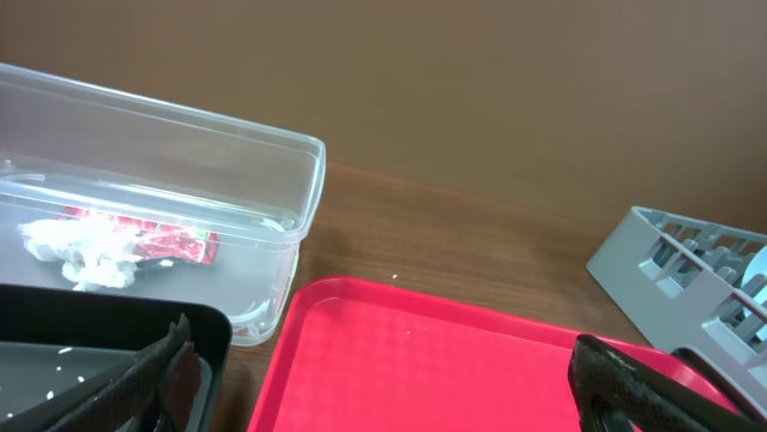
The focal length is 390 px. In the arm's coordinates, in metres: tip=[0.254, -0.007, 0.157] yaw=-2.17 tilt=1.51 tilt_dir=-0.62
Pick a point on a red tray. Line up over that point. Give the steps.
Red tray: at (400, 360)
Where the gripper would land: below the picture
Gap right in the picture ~ 0.063 m
Gap up in the picture ~ 0.149 m
Picture right, in the arm's axes = (cos(yaw), sin(yaw)) = (cos(-2.17), sin(-2.17)) = (-0.564, -0.826)
Picture up, in the arm's axes = (-sin(yaw), cos(yaw)) = (0.826, -0.564)
Move = gap right * picture right + gap up * picture up = 0.063 * (-0.564, -0.826) + 0.149 * (0.826, -0.564) = (0.088, -0.136) m
New position = tip + move = (0.254, -0.007) + (0.088, -0.136) = (0.342, -0.143) m
Distance to move = sqrt(0.088**2 + (-0.136)**2) = 0.162 m
Lined up already (within 0.02 m)? 0.162 >= 0.02, so no
